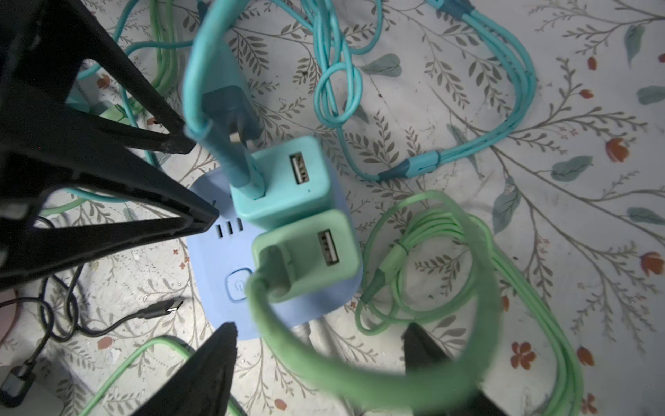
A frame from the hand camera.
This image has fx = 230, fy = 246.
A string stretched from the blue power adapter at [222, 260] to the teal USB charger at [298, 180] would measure 8 centimeters.
